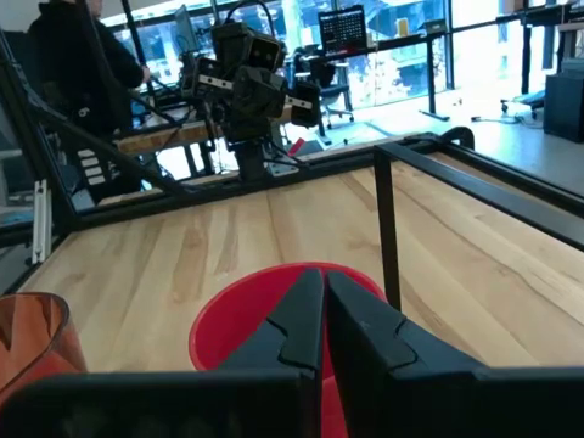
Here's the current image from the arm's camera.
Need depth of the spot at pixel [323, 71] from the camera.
Estimated at 182.7 inches.

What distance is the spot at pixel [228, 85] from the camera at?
22.4 inches, roughly.

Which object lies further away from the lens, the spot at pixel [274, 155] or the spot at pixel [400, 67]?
I'd go with the spot at pixel [400, 67].

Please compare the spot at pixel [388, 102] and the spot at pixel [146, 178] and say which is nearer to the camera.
The spot at pixel [146, 178] sits closer.

